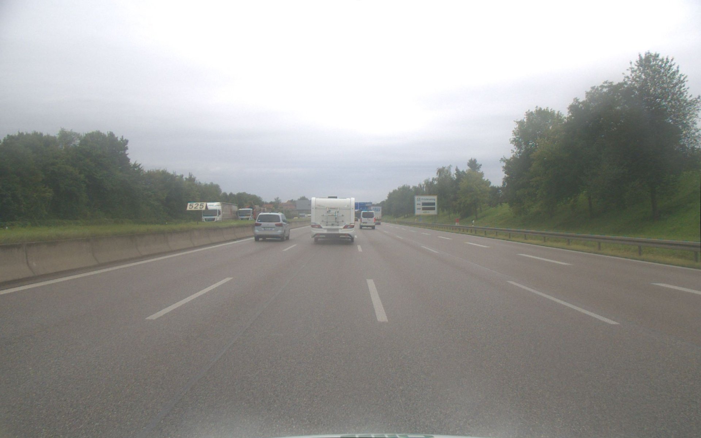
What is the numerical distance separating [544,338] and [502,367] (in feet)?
5.50

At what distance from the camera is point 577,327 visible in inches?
328

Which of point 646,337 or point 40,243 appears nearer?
point 646,337

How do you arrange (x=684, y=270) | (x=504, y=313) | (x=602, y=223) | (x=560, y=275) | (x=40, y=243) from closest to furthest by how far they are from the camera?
(x=504, y=313) < (x=40, y=243) < (x=560, y=275) < (x=684, y=270) < (x=602, y=223)

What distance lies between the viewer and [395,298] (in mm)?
11259

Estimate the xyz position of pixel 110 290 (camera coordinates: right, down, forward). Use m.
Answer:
(-4.89, 1.43, 11.73)

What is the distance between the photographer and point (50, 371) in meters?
5.68

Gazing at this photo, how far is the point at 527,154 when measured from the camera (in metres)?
71.2

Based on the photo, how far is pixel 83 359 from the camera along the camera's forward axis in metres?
6.23

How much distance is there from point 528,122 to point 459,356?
67.8 meters

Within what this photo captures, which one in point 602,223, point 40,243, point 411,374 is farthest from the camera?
point 602,223

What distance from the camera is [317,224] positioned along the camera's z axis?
104ft

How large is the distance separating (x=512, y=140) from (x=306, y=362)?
68801 millimetres

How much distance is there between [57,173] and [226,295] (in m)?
78.0

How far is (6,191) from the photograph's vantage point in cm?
6476

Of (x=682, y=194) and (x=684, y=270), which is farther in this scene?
(x=682, y=194)

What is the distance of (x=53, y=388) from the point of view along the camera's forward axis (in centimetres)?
523

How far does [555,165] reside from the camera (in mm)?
59576

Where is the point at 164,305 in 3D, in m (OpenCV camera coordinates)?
(-3.26, 1.45, 10.01)

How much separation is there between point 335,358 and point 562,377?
7.58 feet

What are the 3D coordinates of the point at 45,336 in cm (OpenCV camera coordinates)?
(-382, 143, 726)

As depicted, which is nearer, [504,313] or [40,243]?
[504,313]

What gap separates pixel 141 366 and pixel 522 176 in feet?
224
